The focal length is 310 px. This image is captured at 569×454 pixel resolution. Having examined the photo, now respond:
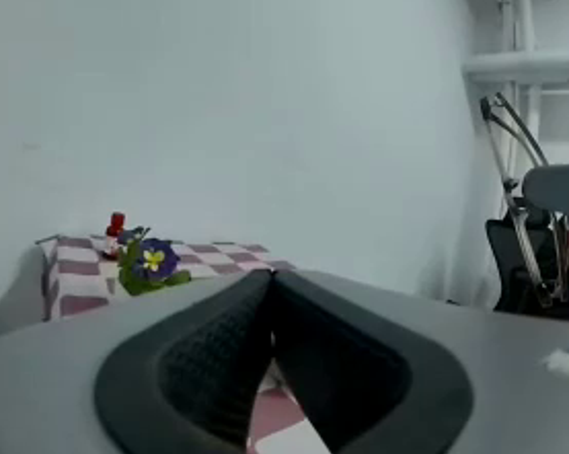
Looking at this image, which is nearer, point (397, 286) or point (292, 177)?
point (292, 177)

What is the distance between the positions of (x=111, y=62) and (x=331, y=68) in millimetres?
837

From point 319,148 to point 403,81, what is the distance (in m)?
0.738

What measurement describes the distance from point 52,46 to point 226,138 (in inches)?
21.92

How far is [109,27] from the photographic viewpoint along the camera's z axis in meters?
0.605

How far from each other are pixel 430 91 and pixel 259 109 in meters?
1.314

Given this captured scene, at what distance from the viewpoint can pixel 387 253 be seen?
1.759 metres

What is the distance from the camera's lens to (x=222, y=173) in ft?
3.128

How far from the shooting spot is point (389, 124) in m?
1.476

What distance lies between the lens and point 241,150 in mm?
970

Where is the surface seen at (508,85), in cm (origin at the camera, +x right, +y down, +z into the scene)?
(180.9, -99.5, 199.1)

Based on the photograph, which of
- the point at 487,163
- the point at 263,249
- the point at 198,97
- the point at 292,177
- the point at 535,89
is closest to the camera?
the point at 198,97

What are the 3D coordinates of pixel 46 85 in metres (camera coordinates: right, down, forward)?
(-0.574, -0.299, 0.569)

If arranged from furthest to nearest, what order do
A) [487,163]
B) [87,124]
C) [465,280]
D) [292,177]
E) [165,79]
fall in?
[465,280] → [487,163] → [292,177] → [165,79] → [87,124]

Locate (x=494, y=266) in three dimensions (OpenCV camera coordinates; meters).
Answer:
(1.642, 0.393, 2.315)

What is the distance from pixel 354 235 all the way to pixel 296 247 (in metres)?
0.370

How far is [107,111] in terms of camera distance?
68.5cm

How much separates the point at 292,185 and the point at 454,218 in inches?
72.74

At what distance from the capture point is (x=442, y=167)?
203.2 cm

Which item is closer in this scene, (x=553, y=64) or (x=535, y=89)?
(x=553, y=64)

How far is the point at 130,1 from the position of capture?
1.993 ft

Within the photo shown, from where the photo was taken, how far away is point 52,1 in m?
0.495

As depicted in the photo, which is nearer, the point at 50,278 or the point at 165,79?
the point at 50,278
